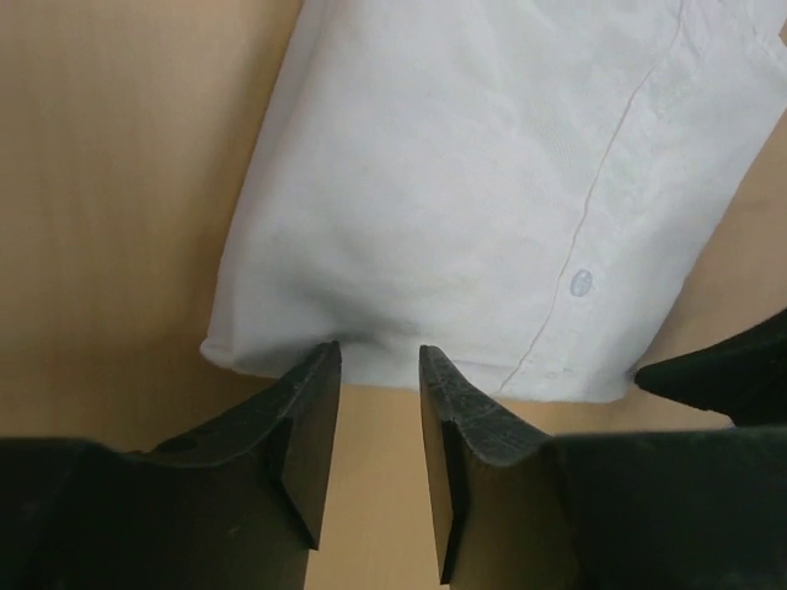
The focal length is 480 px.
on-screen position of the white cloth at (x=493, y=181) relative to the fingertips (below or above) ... above
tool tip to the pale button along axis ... 6.3 cm
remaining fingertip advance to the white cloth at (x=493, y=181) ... 5.1 cm
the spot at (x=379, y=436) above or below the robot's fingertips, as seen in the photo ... below
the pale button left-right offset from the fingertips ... 9.1 cm to the right
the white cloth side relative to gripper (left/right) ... right
